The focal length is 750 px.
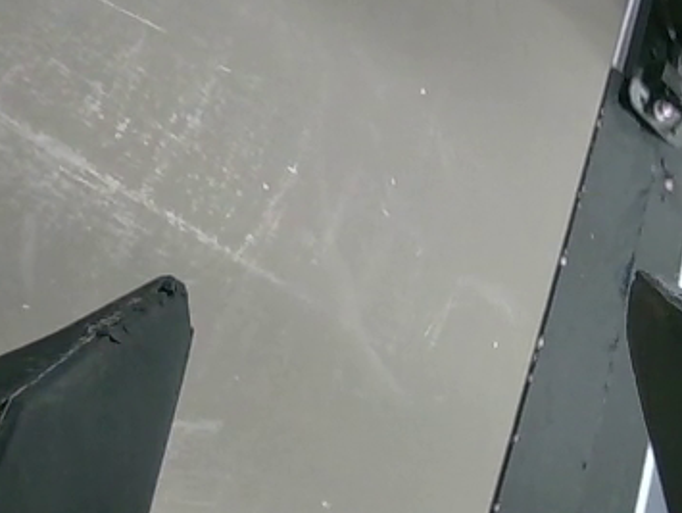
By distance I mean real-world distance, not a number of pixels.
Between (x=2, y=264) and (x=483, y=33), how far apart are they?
28.3 cm

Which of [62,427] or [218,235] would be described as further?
[218,235]

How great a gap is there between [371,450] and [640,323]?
9.38 inches

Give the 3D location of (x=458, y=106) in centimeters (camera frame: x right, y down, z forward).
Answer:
(6.5, -8.3, 40.6)

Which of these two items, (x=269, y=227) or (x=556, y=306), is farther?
(x=556, y=306)

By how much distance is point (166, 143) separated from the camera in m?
0.309

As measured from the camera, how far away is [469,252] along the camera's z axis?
0.403m

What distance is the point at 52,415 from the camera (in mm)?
99

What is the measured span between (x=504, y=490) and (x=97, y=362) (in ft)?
1.103

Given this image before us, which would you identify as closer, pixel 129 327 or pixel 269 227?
pixel 129 327

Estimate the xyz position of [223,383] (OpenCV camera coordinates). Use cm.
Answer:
(-4.7, 5.1, 31.7)

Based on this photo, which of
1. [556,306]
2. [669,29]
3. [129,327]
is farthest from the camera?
[669,29]

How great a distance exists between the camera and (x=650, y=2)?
51.9cm

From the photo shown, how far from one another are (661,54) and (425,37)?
224mm

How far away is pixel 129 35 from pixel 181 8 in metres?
0.027

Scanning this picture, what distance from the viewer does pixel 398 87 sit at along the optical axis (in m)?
0.382

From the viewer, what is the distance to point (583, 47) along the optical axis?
47.9cm

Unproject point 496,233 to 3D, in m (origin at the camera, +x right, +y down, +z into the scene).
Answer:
(0.087, -0.013, 0.416)

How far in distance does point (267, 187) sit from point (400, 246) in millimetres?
79

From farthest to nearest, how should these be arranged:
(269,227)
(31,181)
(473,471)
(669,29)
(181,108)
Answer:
(669,29)
(473,471)
(269,227)
(181,108)
(31,181)

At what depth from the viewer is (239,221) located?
32.5cm

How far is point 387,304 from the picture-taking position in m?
0.369

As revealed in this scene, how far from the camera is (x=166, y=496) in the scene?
300mm
